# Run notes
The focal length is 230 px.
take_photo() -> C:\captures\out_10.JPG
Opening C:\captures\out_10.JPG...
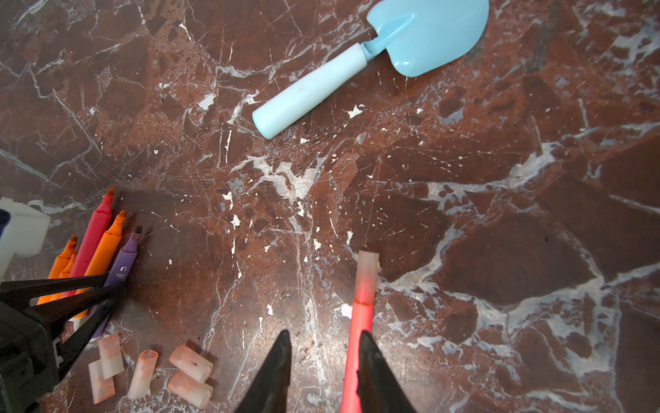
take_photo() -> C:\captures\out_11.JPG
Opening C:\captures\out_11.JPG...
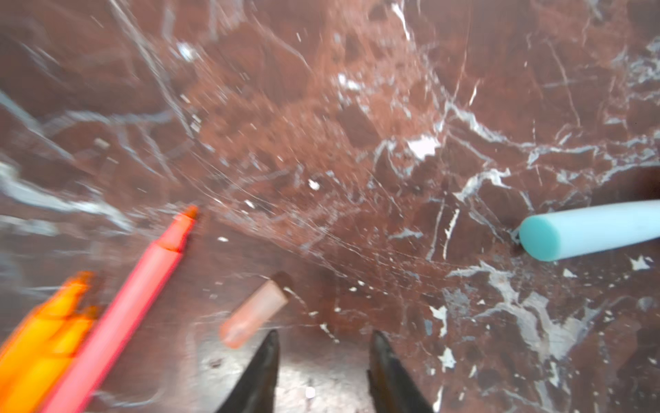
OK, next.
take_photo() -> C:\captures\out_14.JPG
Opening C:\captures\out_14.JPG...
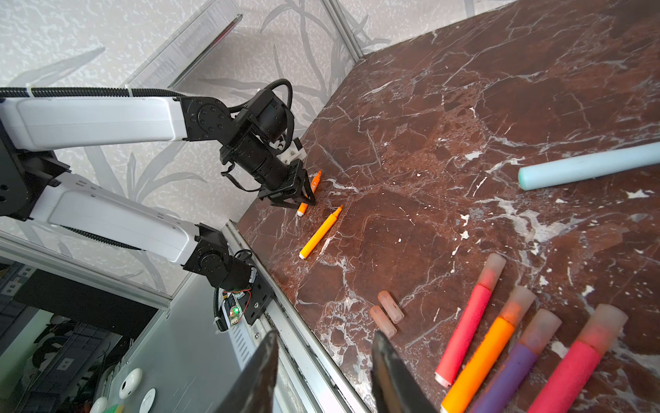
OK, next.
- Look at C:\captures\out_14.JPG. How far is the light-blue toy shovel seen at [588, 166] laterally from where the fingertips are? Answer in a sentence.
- Laterally, the light-blue toy shovel seen at [588, 166] lies away from the gripper tips by 26.9 centimeters right.
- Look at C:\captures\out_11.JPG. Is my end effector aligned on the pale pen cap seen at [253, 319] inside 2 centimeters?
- No
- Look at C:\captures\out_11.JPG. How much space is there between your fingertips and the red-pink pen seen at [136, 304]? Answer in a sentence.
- The gap from the gripper tips to the red-pink pen seen at [136, 304] is around 10.3 centimeters.
